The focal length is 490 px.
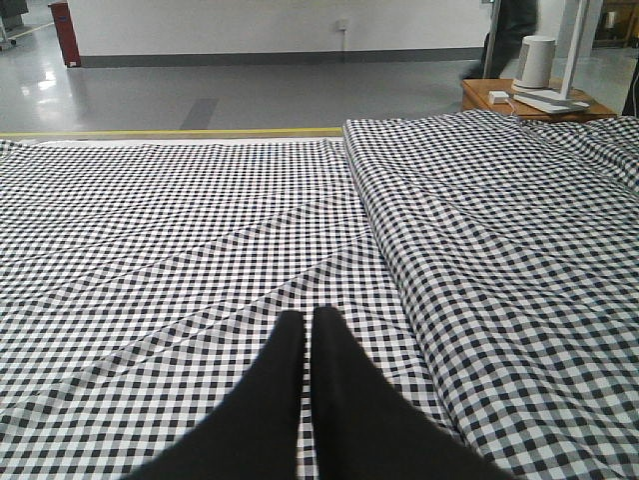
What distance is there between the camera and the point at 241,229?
3.408 ft

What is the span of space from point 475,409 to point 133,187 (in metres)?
0.971

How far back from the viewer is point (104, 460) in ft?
1.903

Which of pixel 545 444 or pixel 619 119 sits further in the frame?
pixel 619 119

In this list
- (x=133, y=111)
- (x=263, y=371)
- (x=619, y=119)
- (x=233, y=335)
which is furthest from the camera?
(x=133, y=111)

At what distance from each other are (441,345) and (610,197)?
52.0 cm

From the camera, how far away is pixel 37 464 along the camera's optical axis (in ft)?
1.886

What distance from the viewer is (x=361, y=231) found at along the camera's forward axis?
1013 mm

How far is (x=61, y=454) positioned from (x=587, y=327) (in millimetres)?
655

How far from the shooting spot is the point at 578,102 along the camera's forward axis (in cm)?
169.6

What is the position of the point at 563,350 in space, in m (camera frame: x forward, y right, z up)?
(0.595, 0.303, -0.155)

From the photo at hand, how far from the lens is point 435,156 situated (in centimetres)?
116.6

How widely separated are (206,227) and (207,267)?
0.156 m

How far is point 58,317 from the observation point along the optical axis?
0.802 metres

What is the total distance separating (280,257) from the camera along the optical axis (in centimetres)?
94.6

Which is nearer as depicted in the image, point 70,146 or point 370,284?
point 370,284

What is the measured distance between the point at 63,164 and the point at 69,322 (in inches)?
28.59

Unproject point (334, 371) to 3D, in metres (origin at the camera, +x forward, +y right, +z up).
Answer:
(0.087, 0.004, -0.026)

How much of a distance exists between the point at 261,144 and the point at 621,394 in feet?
3.749

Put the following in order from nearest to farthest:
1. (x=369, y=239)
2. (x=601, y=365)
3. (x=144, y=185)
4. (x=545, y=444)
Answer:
(x=545, y=444) → (x=601, y=365) → (x=369, y=239) → (x=144, y=185)

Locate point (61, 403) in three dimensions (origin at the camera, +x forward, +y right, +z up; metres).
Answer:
(0.649, -0.322, -0.238)

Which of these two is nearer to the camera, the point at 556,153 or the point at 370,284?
the point at 370,284

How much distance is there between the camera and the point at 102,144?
1504mm
